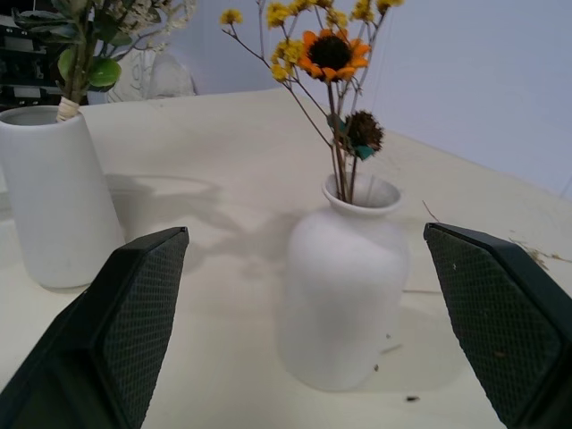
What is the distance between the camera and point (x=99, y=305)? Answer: 63 mm
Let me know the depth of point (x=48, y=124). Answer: 247 mm
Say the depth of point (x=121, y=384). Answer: 63 mm
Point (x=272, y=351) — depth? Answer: 265 mm
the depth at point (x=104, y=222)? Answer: 297 mm
